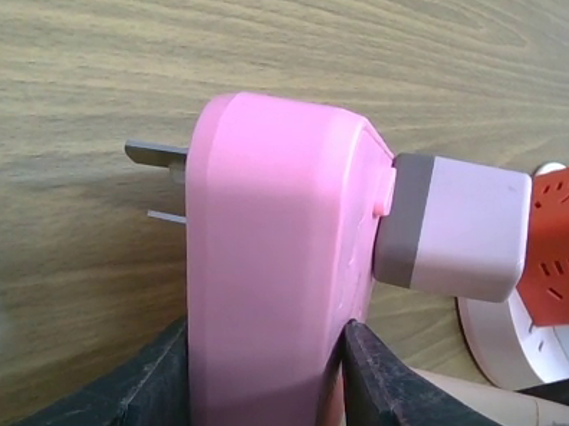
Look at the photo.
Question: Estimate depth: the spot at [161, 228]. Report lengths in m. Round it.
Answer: Around 0.18 m.

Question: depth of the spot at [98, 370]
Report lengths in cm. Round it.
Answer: Estimated at 16 cm.

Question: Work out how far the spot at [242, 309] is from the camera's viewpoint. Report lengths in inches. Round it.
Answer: 5 in, roughly.

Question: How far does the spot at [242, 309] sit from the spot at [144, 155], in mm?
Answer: I get 60 mm.

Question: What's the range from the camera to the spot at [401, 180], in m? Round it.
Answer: 0.18 m, roughly.

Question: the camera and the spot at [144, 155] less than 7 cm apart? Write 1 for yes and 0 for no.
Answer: 0

